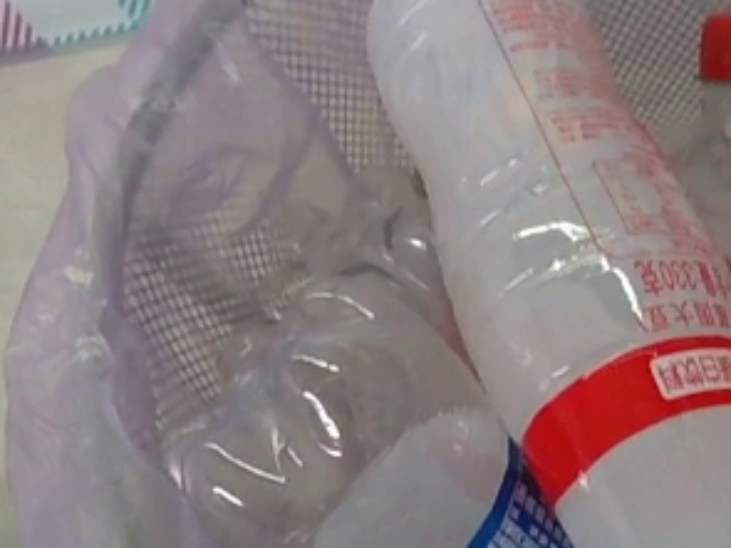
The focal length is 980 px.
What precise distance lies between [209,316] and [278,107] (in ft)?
0.188

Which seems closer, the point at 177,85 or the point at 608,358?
the point at 608,358

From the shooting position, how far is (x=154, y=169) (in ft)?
0.740

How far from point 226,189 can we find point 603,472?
0.123 meters

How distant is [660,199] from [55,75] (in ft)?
2.131

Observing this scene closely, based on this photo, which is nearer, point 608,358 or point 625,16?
point 608,358

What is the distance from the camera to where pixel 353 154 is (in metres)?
0.269

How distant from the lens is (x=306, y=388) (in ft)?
0.738

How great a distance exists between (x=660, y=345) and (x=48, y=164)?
24.00 inches

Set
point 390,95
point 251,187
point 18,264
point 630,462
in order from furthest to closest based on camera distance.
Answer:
point 18,264 → point 251,187 → point 390,95 → point 630,462

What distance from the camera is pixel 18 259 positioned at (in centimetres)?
66.4

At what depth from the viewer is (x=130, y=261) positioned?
21.5 centimetres

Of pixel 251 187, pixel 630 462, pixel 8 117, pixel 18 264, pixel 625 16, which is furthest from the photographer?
pixel 8 117

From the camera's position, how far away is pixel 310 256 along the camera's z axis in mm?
258

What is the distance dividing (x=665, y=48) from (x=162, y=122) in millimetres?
161

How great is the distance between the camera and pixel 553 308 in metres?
0.174

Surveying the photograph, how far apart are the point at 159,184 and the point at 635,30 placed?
158mm

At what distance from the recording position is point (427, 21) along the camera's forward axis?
0.211 m

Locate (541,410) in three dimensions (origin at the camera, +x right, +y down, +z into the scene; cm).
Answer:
(3.1, 2.4, 16.9)

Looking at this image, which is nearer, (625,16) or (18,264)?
(625,16)

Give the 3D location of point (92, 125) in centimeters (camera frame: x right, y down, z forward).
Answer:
(-6.1, -3.3, 22.2)

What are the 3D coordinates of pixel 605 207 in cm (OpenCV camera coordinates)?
(4.4, -1.2, 17.9)

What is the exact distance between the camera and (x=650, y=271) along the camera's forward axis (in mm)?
170
